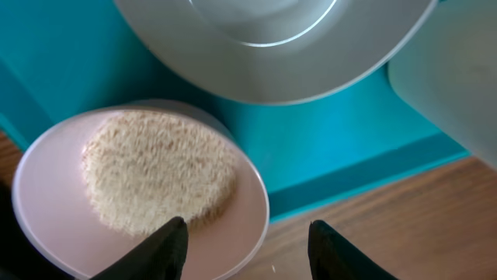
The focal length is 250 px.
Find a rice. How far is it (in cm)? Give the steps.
Pixel: (159, 162)
Endpoints: (83, 173), (234, 173)
Span in the image = 234 - 83 = 151 px
Physical span: about 8.8 cm
Distance = focal length * physical span / span in the image = 250 * 8.8 / 151 = 14.6 cm
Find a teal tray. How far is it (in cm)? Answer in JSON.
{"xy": [337, 145], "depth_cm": 17.3}
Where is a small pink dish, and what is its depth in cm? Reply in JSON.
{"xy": [74, 241], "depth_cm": 13.6}
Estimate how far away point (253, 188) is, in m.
0.138
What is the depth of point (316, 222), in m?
0.090
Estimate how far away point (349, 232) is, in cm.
21.9
